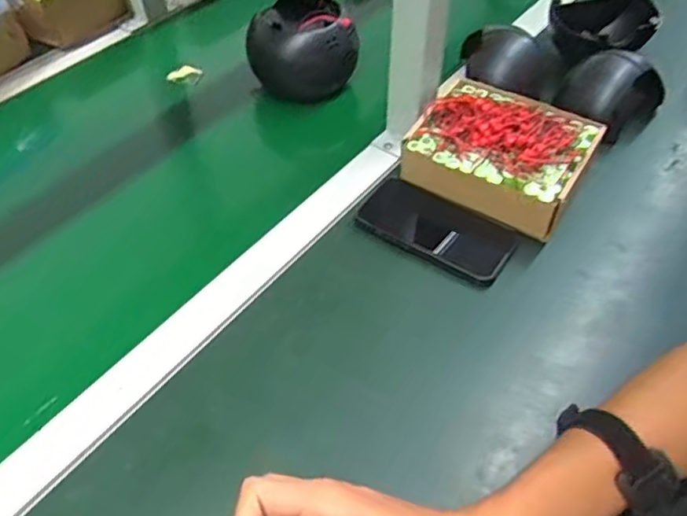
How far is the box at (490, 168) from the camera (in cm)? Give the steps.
Opposite edges: (418, 117), (575, 187)
Actual size ≈ 17.5 cm
Size in the image = √((575 - 418)² + (187 - 117)²) = 172 px
Focal length ≈ 610 px
Depth = focal length · actual size / size in the image = 610 · 17.5 / 172 = 62.1 cm
